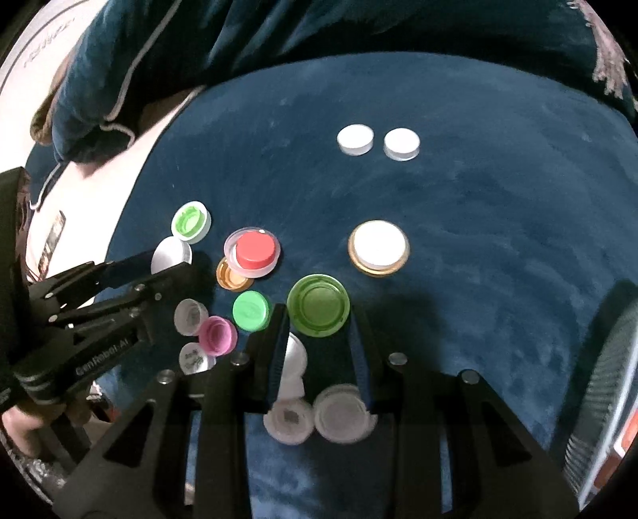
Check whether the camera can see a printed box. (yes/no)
no

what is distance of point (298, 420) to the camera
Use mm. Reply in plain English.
The depth is 128 mm.

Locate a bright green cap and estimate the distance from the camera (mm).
(251, 311), 166 mm

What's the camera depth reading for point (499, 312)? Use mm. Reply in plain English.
Its depth is about 132 mm.

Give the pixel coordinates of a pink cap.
(217, 335)

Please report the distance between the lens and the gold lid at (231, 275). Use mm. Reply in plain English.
The camera is 180 mm from the gold lid at (231, 275).

